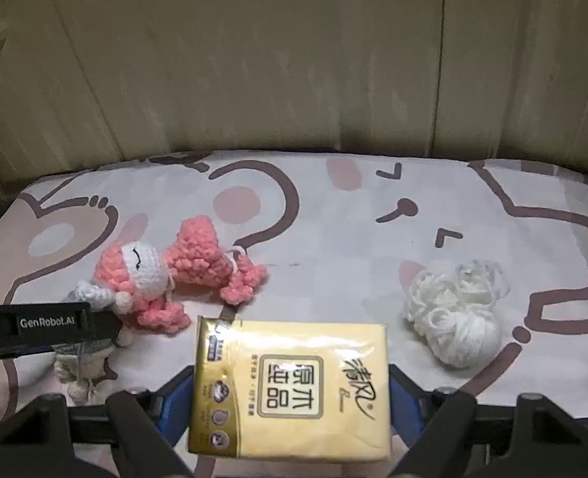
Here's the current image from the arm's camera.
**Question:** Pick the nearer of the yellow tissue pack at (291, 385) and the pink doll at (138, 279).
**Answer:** The yellow tissue pack.

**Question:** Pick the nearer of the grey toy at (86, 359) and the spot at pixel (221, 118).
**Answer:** The grey toy at (86, 359).

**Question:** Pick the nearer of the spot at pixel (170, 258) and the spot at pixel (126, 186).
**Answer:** The spot at pixel (170, 258).

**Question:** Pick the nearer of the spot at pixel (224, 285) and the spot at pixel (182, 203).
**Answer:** The spot at pixel (224, 285).

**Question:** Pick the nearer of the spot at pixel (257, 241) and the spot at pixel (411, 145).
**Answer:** The spot at pixel (257, 241).

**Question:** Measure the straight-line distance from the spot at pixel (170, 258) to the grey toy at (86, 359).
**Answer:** 3.8 inches.

